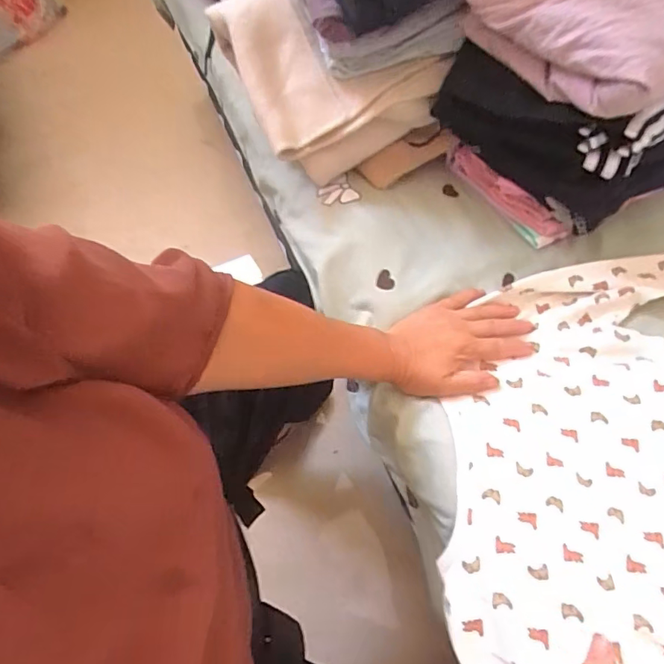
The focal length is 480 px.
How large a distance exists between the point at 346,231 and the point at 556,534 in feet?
1.26

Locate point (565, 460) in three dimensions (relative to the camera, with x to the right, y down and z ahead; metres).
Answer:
(0.222, 0.119, 0.462)

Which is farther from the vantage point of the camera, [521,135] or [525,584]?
[521,135]

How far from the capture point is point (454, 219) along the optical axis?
0.59m

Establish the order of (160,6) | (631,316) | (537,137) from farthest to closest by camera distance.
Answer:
(160,6)
(631,316)
(537,137)

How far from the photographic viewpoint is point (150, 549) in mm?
257

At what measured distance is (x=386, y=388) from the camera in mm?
532

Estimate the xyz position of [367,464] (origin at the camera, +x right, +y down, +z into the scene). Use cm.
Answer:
(7.2, 24.9, 95.1)

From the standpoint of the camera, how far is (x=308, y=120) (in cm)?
56.3

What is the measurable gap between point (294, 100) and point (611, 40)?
0.34m

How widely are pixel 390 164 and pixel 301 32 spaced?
19.8 cm

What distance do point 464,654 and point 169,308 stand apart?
375 mm

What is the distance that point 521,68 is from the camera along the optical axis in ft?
1.52

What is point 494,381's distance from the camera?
50.0cm

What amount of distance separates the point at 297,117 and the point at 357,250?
0.18m

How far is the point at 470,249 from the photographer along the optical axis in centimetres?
56.6

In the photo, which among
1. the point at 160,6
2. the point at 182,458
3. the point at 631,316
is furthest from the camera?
the point at 160,6

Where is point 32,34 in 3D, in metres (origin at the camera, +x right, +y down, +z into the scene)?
(-1.145, -1.148, 1.781)

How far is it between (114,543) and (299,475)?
777 mm

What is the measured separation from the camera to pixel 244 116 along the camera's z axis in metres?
0.75

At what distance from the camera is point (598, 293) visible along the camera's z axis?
0.54 meters

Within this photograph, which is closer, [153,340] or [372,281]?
[153,340]

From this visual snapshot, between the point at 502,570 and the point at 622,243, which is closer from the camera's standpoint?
the point at 502,570
